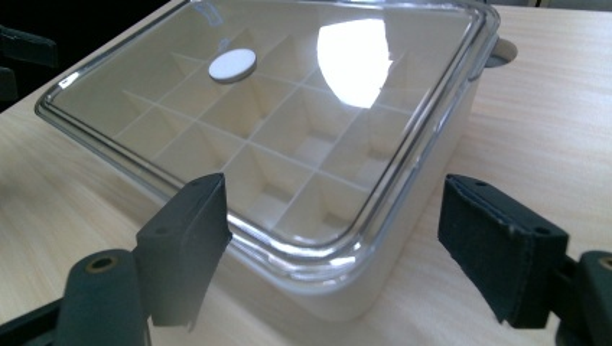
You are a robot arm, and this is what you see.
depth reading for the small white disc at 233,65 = 21.6 cm
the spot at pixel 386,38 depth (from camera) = 23.8 cm
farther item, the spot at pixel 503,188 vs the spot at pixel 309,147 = the spot at pixel 309,147
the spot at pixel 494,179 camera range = 21.0 cm
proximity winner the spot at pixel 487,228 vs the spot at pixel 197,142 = the spot at pixel 487,228
